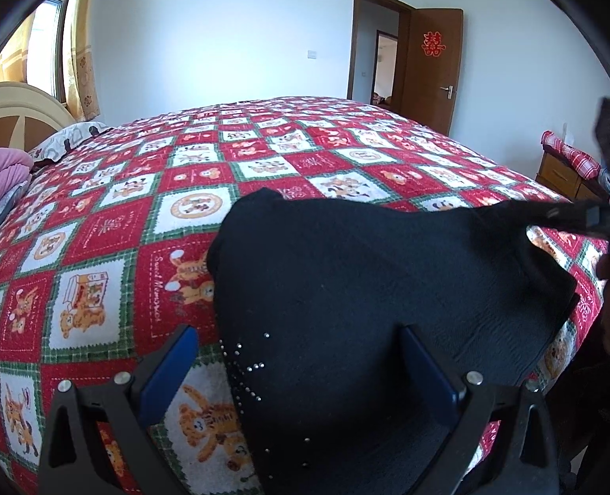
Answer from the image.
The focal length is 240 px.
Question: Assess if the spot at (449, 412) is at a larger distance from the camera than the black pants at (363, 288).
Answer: No.

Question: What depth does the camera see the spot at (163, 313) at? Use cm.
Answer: 12.6 cm.

